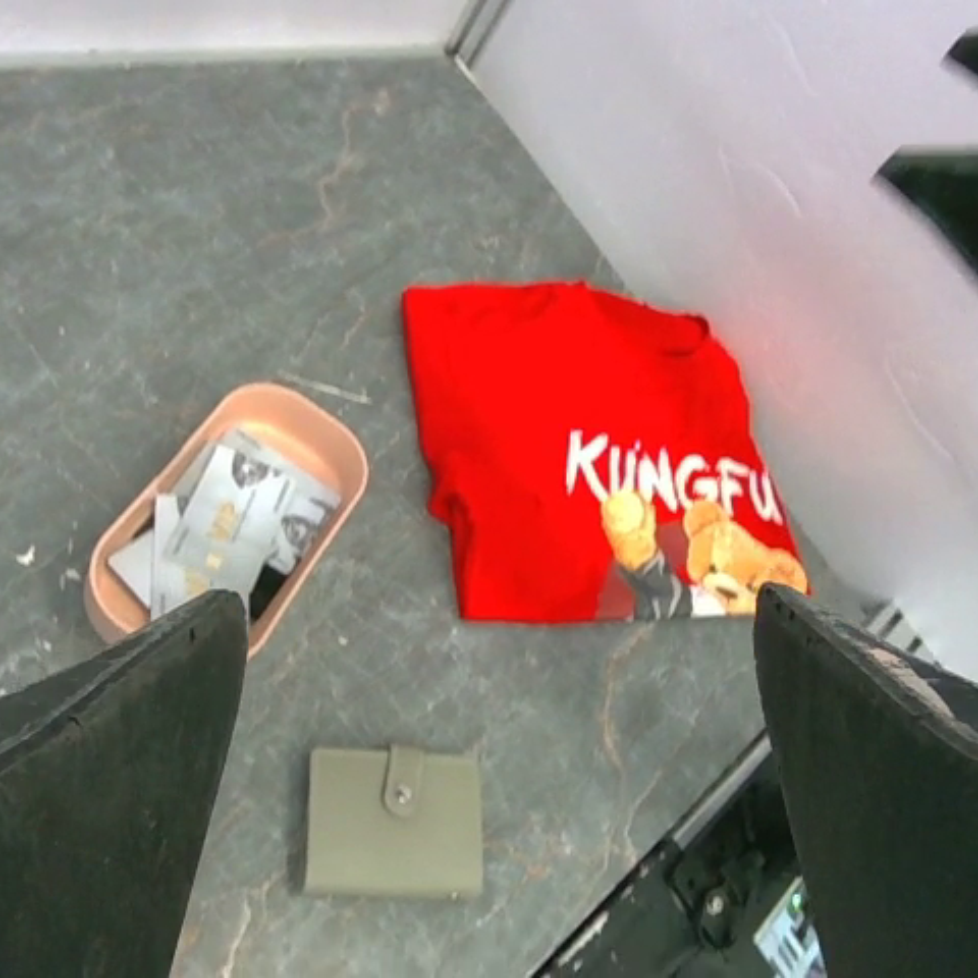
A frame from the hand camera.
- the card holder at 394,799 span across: 10.0 centimeters
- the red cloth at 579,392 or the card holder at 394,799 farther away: the red cloth
